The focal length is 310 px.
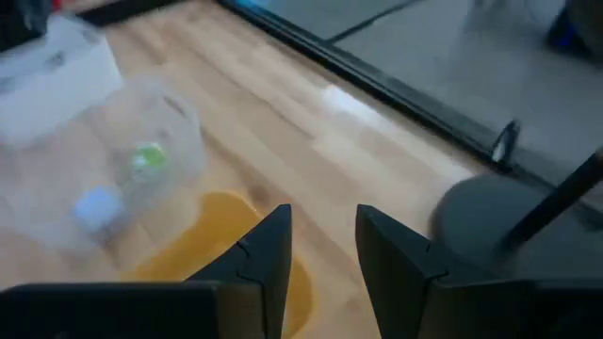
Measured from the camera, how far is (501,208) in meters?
0.333

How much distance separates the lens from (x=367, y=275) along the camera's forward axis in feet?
0.308

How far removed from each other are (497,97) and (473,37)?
2.266 feet

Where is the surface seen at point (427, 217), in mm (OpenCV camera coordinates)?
(144, 54, 349)

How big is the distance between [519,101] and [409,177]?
1.813 m

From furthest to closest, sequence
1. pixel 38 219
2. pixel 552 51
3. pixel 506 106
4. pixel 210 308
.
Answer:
pixel 552 51
pixel 506 106
pixel 38 219
pixel 210 308

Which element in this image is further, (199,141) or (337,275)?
(199,141)

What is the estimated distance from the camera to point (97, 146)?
407 millimetres

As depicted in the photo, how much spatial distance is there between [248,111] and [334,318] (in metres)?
0.305

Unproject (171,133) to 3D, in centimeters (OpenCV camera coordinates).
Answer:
(-18.0, -5.1, 42.4)

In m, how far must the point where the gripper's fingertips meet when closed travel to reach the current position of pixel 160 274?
0.242

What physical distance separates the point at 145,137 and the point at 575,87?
2.389 meters

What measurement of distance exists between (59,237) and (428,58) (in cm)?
216.5

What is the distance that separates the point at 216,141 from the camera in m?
0.418

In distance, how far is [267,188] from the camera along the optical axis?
36.9 cm

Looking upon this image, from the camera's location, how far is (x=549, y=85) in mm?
1842

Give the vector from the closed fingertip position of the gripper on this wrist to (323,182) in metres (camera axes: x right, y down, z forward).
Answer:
(0.017, -0.004, 0.267)

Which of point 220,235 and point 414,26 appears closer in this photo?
point 220,235

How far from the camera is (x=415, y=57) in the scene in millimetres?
2017

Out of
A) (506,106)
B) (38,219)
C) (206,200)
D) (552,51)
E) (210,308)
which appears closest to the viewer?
(210,308)

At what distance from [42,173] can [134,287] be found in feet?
1.501

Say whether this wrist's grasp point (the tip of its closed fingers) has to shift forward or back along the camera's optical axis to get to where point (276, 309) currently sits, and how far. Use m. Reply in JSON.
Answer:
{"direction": "back", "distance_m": 0.036}

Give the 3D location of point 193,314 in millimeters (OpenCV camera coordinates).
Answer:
(-12, 16, 34)

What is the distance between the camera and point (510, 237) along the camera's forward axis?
0.315 metres

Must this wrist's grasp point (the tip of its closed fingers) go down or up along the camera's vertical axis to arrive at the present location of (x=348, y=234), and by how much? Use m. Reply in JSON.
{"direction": "down", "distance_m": 0.051}

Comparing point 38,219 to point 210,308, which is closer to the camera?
point 210,308

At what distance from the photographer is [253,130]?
0.432 m
